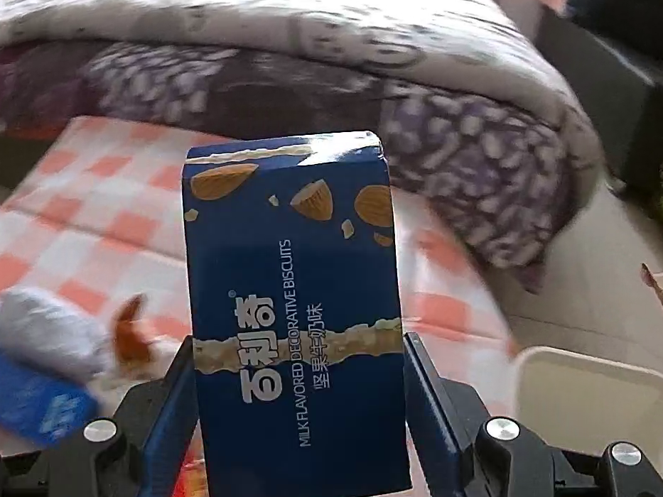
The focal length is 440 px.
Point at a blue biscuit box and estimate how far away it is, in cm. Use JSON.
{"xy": [293, 316], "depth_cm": 10.6}
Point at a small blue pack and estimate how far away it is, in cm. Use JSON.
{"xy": [19, 397], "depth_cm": 26.7}
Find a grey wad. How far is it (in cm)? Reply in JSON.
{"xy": [44, 330], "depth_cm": 29.0}
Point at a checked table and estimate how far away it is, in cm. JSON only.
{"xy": [40, 209], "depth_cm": 48.3}
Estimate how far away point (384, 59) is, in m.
0.60
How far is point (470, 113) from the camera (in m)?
0.55
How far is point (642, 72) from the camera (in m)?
0.89
